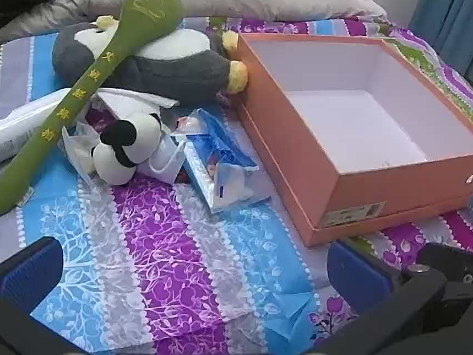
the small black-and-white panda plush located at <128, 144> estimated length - 10.2 cm
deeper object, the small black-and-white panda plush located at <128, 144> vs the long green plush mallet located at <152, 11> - the long green plush mallet
